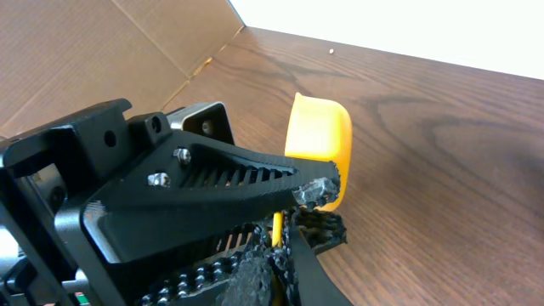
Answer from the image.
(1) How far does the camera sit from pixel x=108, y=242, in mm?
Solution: About 79 mm
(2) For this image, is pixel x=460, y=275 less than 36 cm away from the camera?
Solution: Yes
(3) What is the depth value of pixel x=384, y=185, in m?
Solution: About 0.32 m
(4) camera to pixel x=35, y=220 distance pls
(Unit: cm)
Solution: About 8 cm
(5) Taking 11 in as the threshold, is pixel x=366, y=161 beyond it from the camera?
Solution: Yes
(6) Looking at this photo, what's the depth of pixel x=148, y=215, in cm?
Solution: About 8 cm
